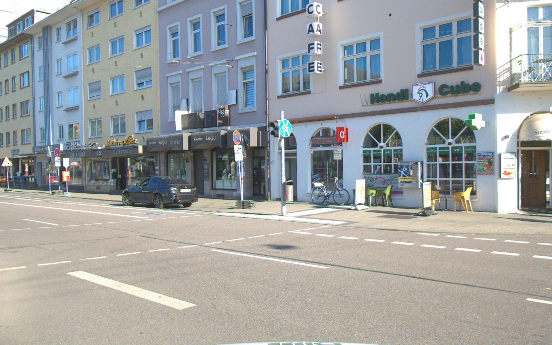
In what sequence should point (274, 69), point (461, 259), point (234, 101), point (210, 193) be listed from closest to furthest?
1. point (461, 259)
2. point (274, 69)
3. point (234, 101)
4. point (210, 193)

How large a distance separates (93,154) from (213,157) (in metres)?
14.4

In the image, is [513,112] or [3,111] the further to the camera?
[3,111]

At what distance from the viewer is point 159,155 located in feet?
102

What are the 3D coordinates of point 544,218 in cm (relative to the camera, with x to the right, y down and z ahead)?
(797, 138, 1398)

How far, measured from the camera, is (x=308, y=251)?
8744mm

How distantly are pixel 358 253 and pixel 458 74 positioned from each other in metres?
11.5

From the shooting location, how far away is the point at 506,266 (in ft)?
23.8

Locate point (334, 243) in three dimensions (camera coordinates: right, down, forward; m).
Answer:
(1.13, 1.48, 9.73)

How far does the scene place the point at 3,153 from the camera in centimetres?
5166

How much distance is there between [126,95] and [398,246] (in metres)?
28.7

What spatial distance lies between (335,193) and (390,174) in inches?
97.7

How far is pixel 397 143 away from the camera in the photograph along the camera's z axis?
2269cm

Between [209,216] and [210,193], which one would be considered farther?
[210,193]

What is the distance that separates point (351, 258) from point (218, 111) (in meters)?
18.9

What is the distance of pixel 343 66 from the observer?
21.3 m

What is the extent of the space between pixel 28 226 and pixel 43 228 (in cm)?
67

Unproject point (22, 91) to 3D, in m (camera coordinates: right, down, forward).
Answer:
(-26.29, -7.62, 47.33)

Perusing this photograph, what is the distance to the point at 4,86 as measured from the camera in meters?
50.9

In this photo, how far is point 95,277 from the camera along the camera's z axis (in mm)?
6653

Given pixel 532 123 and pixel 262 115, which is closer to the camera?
pixel 532 123

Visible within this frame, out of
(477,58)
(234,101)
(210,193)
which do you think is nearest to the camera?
(477,58)

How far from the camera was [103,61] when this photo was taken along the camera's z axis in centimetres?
3586
